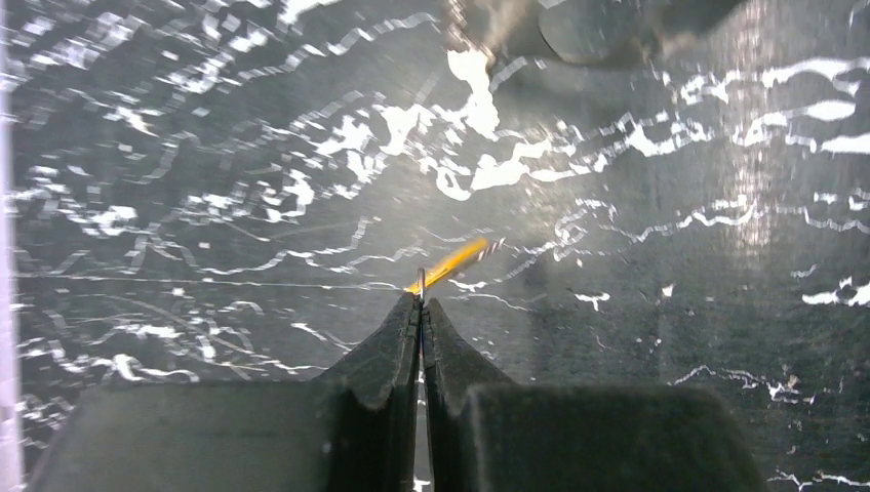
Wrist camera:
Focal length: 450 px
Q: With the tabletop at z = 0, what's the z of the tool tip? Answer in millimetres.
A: The tips are 107 millimetres up.
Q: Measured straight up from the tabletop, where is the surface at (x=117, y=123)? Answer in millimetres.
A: Its height is 0 millimetres.
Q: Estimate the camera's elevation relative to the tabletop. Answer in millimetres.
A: It's 242 millimetres up.
